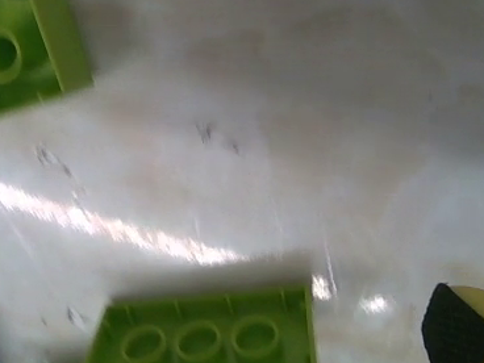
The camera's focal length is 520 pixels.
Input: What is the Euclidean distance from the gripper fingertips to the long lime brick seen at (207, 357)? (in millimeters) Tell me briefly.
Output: The long lime brick seen at (207, 357) lies roughly 52 mm from the fingertips.
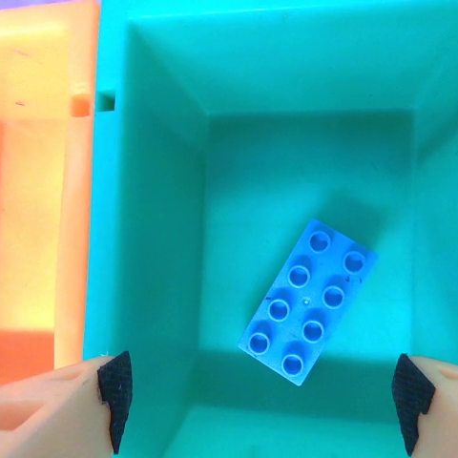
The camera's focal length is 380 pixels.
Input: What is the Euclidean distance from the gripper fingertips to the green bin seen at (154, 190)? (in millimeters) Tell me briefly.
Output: The green bin seen at (154, 190) lies roughly 76 mm from the fingertips.
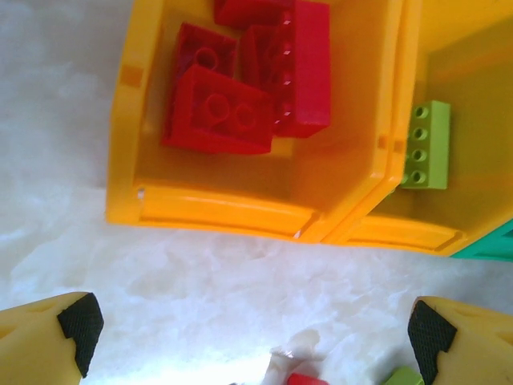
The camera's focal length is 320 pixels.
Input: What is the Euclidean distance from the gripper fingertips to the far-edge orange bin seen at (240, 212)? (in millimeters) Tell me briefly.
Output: The far-edge orange bin seen at (240, 212) lies roughly 74 mm from the fingertips.
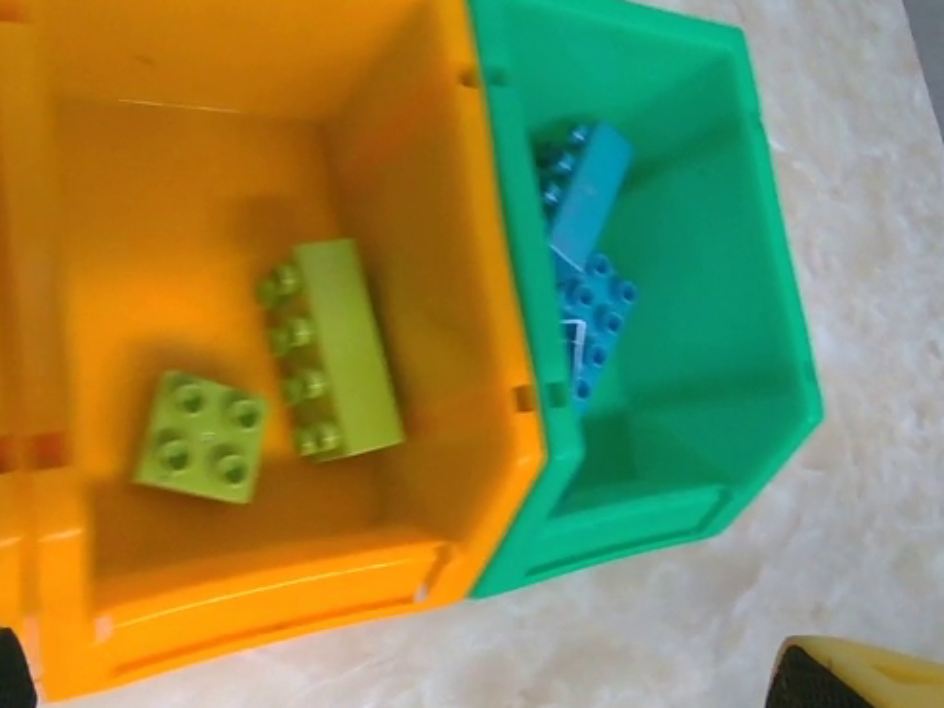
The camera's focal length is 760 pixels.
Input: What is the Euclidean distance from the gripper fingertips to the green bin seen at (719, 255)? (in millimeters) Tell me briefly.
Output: The green bin seen at (719, 255) lies roughly 230 mm from the fingertips.
